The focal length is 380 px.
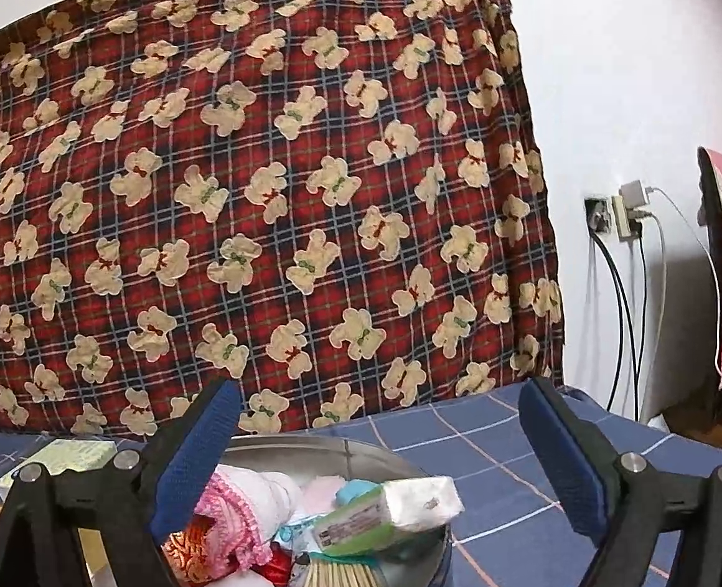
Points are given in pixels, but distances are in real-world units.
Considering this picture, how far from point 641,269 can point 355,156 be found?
0.628 metres

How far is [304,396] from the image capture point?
0.516 metres

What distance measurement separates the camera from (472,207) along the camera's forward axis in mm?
558

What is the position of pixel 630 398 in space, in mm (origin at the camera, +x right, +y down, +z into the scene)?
(565, 230, 640)

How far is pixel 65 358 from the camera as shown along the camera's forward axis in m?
0.417

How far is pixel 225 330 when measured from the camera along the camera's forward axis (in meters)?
0.488

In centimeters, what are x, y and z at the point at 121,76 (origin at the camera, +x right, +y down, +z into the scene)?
(-37.4, -32.4, 43.1)

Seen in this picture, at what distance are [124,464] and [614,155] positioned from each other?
877mm

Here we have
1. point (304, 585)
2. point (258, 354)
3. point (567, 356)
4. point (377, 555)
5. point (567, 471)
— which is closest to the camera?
point (567, 471)

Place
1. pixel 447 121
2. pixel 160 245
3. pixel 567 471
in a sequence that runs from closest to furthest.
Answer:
pixel 567 471 → pixel 160 245 → pixel 447 121

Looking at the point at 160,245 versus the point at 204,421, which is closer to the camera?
the point at 204,421

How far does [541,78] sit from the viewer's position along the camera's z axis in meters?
0.603

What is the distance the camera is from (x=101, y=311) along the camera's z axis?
0.430 m

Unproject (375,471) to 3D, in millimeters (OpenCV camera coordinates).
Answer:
(11, 150, 297)

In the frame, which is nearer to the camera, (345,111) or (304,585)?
(304,585)

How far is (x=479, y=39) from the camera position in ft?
1.740

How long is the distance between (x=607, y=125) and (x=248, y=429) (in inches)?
34.94

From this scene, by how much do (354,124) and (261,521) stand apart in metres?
0.506

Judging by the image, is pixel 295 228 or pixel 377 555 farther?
pixel 295 228

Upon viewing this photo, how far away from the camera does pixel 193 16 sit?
44.7cm

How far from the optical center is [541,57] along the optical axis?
1.977 ft

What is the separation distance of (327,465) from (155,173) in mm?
409

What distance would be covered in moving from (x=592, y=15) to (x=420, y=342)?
2.974 feet
